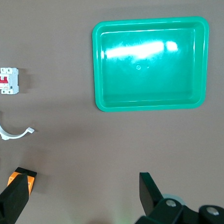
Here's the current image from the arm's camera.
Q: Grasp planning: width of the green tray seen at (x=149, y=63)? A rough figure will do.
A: Around 33 centimeters.
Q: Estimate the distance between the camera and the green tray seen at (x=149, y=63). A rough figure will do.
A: Around 58 centimeters.
